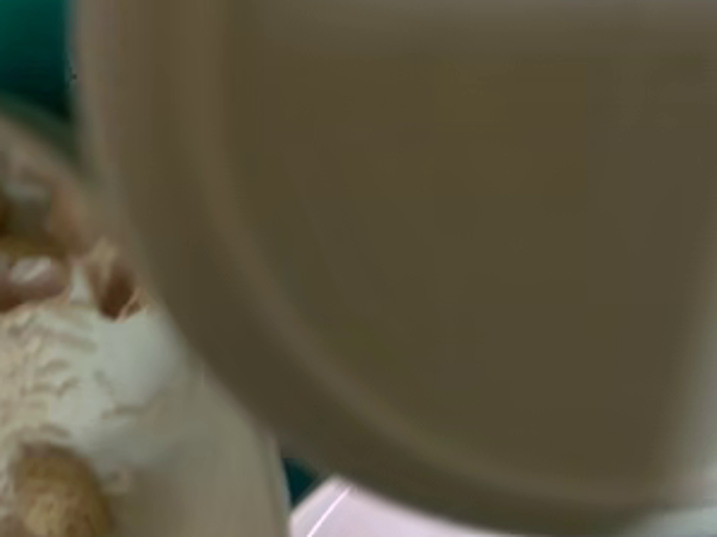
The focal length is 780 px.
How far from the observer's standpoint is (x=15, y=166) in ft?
0.371

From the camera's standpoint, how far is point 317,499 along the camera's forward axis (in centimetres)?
13.7

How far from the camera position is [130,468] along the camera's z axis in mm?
136

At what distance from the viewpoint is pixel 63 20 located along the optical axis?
0.368 ft

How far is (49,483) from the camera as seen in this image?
132mm

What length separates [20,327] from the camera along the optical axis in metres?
0.122

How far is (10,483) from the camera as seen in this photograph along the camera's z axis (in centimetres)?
13.2

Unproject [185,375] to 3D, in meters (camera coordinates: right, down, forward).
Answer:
(-0.030, 0.018, 0.131)

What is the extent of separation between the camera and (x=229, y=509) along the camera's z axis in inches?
5.23

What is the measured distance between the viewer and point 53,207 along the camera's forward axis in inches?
4.57
